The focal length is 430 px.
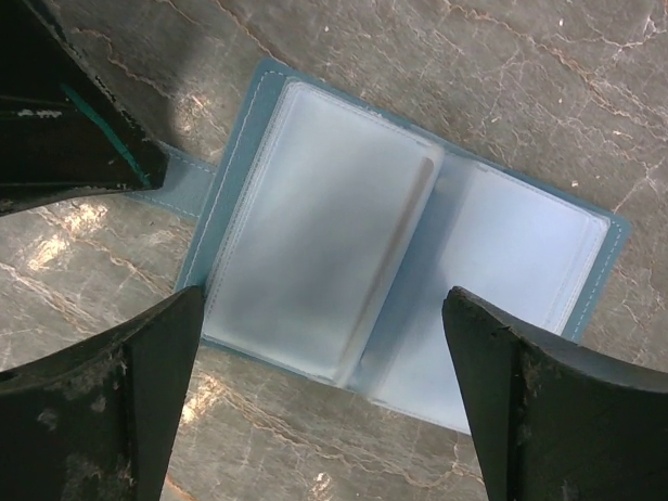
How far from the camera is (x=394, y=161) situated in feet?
0.51

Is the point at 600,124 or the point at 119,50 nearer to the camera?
the point at 119,50

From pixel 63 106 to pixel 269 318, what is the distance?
0.09 m

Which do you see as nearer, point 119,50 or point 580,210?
point 119,50

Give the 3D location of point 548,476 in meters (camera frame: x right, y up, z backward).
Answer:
(0.042, -0.044, -0.083)

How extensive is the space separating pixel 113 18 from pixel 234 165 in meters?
0.06

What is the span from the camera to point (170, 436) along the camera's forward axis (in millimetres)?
119

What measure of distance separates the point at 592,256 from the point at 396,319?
3.28 inches

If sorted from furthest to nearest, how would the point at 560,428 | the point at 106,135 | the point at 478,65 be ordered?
the point at 478,65
the point at 106,135
the point at 560,428

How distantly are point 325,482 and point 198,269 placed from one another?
0.339 ft

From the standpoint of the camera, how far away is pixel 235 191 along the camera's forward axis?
0.15 m

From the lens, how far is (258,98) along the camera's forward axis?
5.86 inches

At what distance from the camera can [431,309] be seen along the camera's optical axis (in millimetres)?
164

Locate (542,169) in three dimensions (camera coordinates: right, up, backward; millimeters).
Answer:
(85, 33, -172)

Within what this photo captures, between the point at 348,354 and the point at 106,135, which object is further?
the point at 348,354

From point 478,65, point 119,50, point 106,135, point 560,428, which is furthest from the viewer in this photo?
point 478,65

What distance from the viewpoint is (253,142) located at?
150 mm

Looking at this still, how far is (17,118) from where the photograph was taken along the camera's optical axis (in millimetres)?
93

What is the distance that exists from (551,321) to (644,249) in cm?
5.9

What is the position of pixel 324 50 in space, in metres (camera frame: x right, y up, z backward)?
(-0.003, 0.072, -0.151)

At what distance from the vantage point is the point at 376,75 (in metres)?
0.15

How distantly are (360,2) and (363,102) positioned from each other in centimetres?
3.5

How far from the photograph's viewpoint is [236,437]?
167mm
